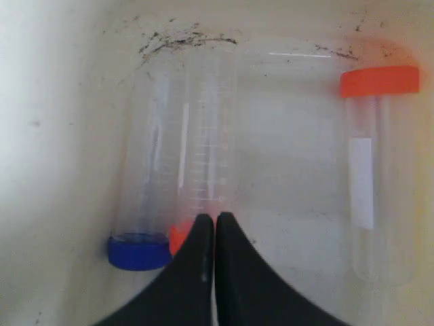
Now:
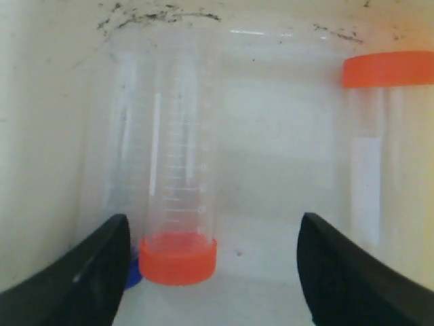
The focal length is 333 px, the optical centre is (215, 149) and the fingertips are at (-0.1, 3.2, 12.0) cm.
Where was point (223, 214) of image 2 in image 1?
[240, 207]
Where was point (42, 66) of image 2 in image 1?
[97, 83]
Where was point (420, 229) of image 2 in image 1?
[410, 217]
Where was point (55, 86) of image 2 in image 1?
[105, 98]
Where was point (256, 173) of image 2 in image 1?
[268, 171]
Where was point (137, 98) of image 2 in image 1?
[168, 109]
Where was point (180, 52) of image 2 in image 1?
[204, 70]
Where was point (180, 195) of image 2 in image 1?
[203, 188]
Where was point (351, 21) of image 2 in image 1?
[347, 42]
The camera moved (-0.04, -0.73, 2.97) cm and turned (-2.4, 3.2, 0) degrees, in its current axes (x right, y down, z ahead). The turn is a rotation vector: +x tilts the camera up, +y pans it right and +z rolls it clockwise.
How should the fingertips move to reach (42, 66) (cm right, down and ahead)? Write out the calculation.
In image 1: (97, 83)
Lens distortion: small
Without the rotation = (97, 83) rotated by (2.4, -3.2, 0) degrees = (74, 67)
Shift in x = 74 - 42 = 32 px
Pixels from centre = 74 - 215 = -141 px
Depth = (focal length * move right - pixels from centre * move ahead) / shift = (333 * (-0.04) - (-141) * 2.97) / 32 = (-13.32 - (-418.77)) / 32 = 405.45 / 32 = 12.7 cm
Right of the camera = (x - centre x) * depth / focal length = (42 - 215) * 12.7 / 333 = -6.6 cm
Down from the camera = (y - centre y) * depth / focal length = (66 - 149) * 12.7 / 333 = -3.2 cm
Offset = (right, down, depth) - fingertips = (-6.6, -3.2, 12.7) - (-0.1, 3.2, 12.0) = (-6.5, -6.4, 0.7) cm
Between the fingers? no
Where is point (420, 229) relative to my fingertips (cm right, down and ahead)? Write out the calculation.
In image 1: (410, 217)
Lens distortion: small
Without the rotation = (410, 217) rotated by (2.4, -3.2, 0) degrees = (384, 201)
Shift in x = 384 - 420 = -36 px
Pixels from centre = 384 - 215 = 169 px
Depth = (focal length * move right - pixels from centre * move ahead) / shift = (333 * (-0.04) - 169 * 2.97) / (-36) = (-13.32 - 501.93) / (-36) = -515.25 / (-36) = 14.3 cm
Right of the camera = (x - centre x) * depth / focal length = (420 - 215) * 14.3 / 333 = 8.8 cm
Down from the camera = (y - centre y) * depth / focal length = (229 - 149) * 14.3 / 333 = 3.4 cm
Offset = (right, down, depth) - fingertips = (8.8, 3.4, 14.3) - (-0.1, 3.2, 12.0) = (8.9, 0.2, 2.3) cm
Between the fingers? no
